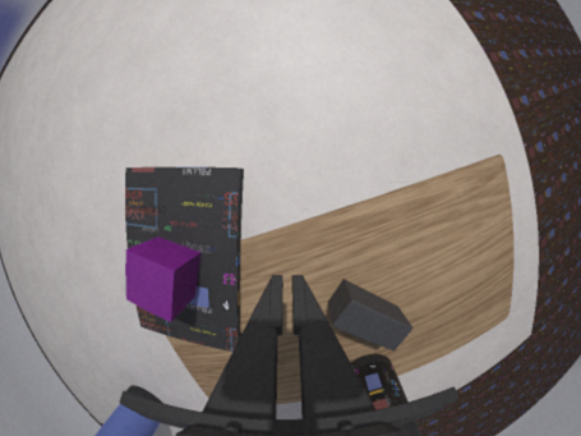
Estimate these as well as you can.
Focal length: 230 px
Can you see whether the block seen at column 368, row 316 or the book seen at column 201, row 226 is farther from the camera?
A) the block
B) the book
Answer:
B
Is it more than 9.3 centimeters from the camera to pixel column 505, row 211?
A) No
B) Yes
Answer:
B
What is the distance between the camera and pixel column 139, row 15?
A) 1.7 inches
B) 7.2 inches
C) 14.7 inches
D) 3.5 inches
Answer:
B
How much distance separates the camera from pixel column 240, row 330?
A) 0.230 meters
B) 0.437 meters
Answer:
A
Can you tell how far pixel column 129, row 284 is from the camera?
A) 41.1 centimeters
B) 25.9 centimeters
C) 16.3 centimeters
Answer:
C
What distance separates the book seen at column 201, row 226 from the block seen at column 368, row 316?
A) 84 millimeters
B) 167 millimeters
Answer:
B
